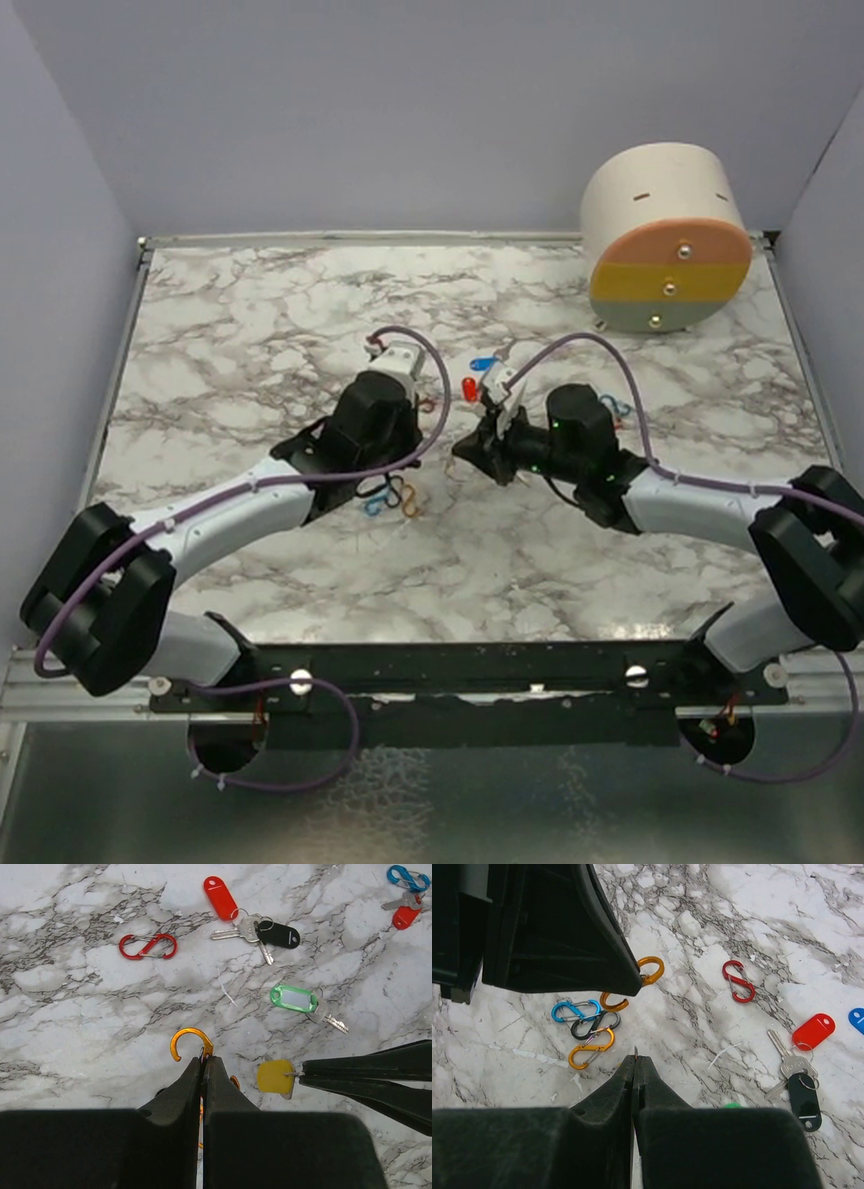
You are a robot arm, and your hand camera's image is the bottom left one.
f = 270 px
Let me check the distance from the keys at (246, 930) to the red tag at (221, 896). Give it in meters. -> 0.040 meters
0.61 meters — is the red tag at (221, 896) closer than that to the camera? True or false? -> True
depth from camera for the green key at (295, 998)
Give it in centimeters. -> 26.5 centimeters
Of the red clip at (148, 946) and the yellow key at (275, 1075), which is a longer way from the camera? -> The red clip
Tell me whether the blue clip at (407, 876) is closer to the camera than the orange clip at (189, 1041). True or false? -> False
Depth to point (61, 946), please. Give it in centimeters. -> 22.7 centimeters
